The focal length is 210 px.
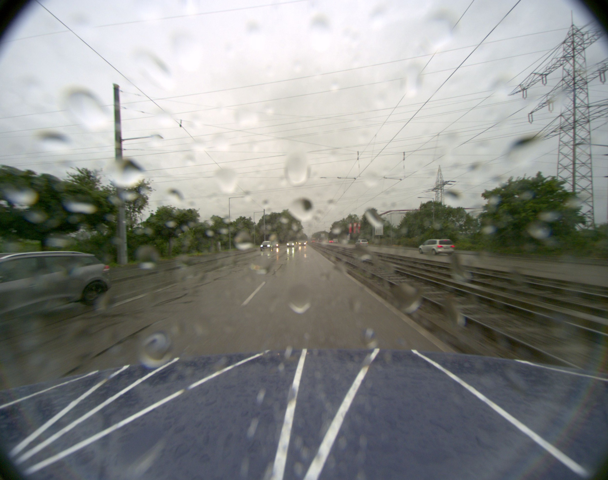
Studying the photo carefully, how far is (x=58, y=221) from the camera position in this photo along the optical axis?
907 centimetres

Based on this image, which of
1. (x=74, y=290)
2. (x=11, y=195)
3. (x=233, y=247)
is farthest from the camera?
(x=233, y=247)

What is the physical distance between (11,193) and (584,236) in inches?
1349

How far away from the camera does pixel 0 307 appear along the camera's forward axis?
12.7ft

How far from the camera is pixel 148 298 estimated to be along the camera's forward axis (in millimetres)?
6725

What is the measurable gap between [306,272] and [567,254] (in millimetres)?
22433

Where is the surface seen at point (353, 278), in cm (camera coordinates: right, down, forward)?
(196, 148, 873)

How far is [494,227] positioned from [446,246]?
7946 millimetres

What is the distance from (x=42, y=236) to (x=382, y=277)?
613 inches

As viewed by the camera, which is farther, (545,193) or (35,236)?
(545,193)

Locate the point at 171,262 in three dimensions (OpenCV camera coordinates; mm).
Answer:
(-10482, 1564, 16784)

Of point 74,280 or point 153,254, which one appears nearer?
point 74,280

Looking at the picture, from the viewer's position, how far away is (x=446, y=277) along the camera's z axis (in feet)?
29.7

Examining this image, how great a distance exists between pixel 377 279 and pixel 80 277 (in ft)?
30.3

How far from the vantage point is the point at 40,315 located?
4458 mm

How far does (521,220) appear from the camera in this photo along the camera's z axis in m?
19.8

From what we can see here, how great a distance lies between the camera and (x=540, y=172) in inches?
825

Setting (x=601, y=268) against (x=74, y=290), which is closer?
(x=74, y=290)

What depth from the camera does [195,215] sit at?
1883 centimetres

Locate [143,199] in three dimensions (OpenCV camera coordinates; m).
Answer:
(-13.98, -3.72, 18.51)

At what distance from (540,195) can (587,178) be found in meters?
21.4

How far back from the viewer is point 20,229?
887cm

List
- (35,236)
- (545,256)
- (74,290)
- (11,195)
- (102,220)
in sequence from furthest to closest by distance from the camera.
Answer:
(545,256)
(102,220)
(35,236)
(11,195)
(74,290)
